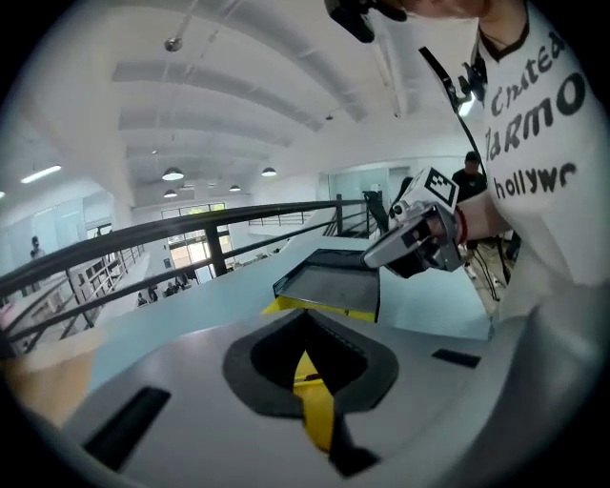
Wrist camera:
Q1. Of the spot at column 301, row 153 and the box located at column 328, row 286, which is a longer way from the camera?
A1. The spot at column 301, row 153.

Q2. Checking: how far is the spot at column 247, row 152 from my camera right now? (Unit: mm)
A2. Around 4844 mm.

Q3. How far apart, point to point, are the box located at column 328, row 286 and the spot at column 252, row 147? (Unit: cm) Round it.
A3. Around 594 cm.

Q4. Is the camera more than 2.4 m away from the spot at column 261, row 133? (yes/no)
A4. Yes.

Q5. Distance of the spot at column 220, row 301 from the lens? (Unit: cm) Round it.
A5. Around 38 cm.

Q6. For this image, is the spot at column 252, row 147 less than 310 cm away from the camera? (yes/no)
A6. No.

